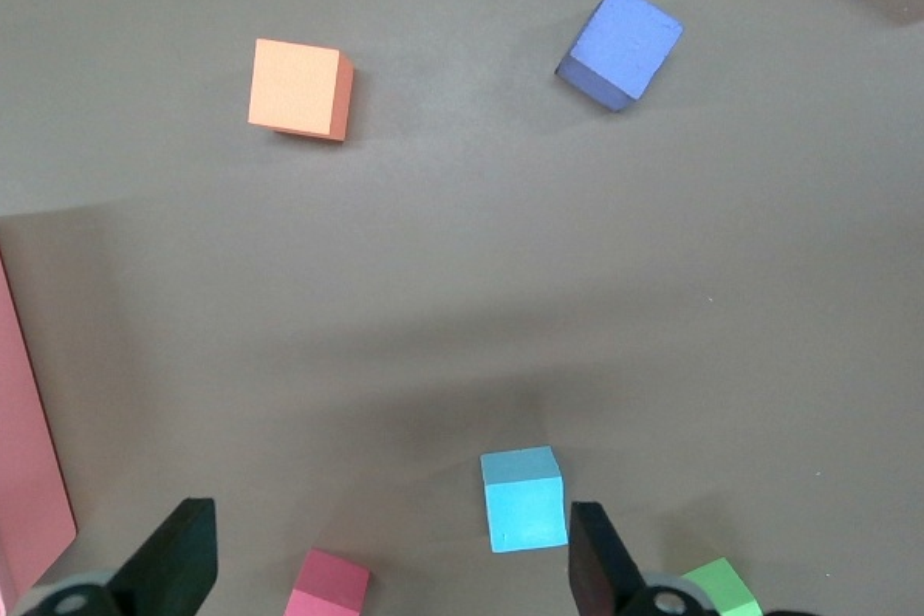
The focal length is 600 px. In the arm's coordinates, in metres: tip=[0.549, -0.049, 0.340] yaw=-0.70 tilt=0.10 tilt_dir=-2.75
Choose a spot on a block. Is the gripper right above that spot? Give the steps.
Block: pixel (626, 41)
Spot straight below the gripper: (440, 289)
Offset right in the image: about 0.136 m
Offset up in the image: about 0.185 m
Image right, in the arm's axes = (cos(yaw), sin(yaw)) = (cos(-0.70), sin(-0.70)) = (0.765, -0.644)
Image up, in the arm's axes = (-sin(yaw), cos(yaw)) = (0.644, 0.765)
Move = offset right * image right + offset up * image up = 0.136 * (0.765, -0.644) + 0.185 * (0.644, 0.765) = (0.223, 0.054) m
New position = tip + move = (0.549, -0.049) + (0.223, 0.054) = (0.772, 0.005) m
Length of the move = sqrt(0.223^2 + 0.054^2) = 0.229 m
Lined up (within 0.02 m)? 0.229 >= 0.02, so no
